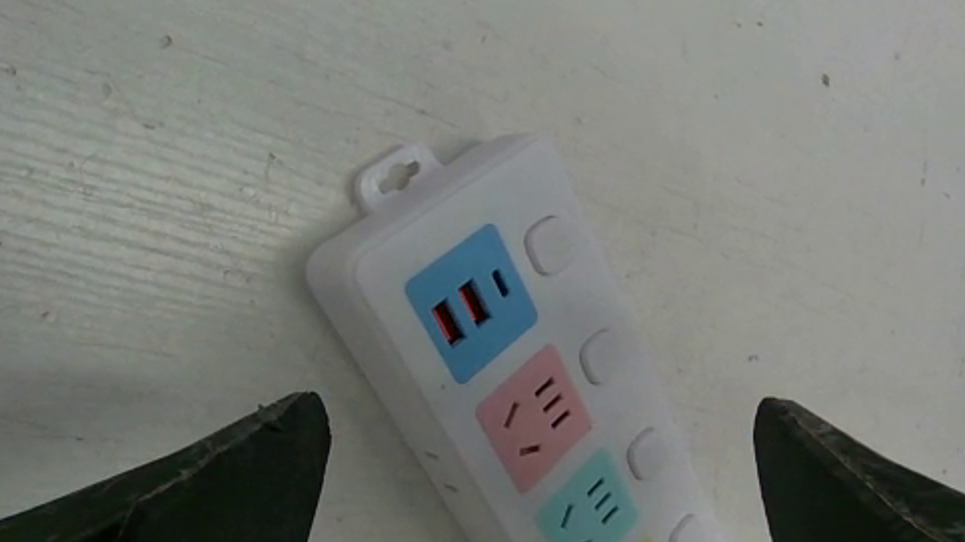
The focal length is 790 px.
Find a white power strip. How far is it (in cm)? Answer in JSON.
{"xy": [472, 299], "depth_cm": 22.0}
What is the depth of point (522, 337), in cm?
23.2
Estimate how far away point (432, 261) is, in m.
0.210
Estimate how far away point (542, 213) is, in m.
0.234
